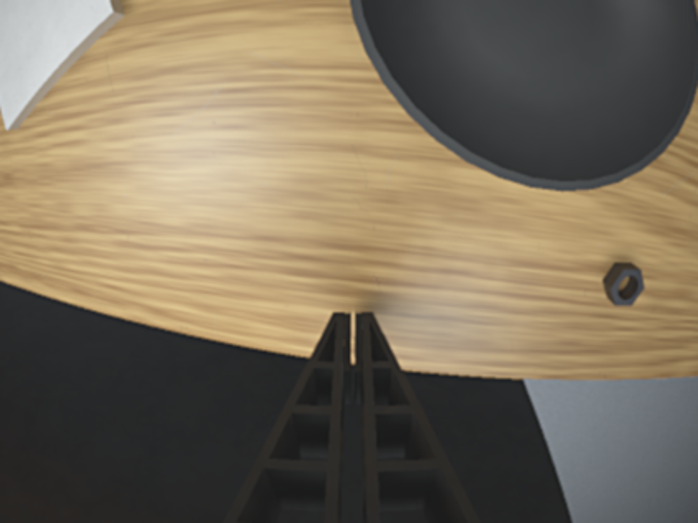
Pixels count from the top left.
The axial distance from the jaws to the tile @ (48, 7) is 5cm.
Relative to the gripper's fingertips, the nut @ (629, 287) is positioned 12cm right, 2cm up and 0cm back.
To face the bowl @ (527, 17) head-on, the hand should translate 6cm right and 11cm up.
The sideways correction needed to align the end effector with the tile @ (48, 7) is 15cm left.
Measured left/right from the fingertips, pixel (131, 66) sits 9cm left.
